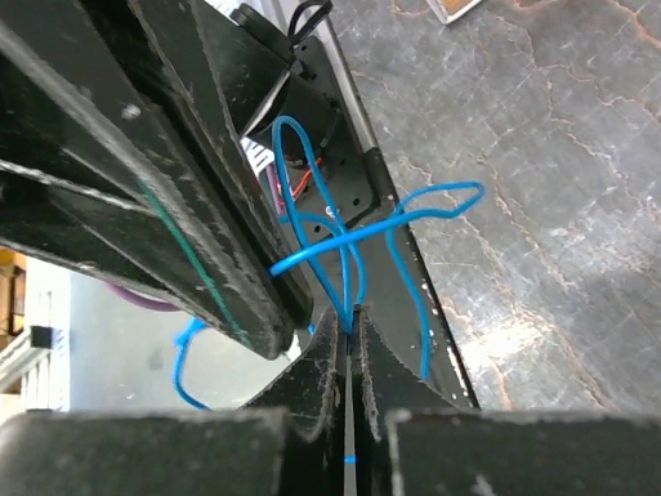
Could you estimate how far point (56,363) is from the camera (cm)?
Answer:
63.3 cm
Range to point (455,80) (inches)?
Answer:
14.2 in
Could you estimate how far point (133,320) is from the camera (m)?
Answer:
0.548 m
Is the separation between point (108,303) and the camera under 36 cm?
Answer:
No
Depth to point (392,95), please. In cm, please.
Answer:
39.6 cm
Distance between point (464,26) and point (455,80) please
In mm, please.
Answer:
44 mm
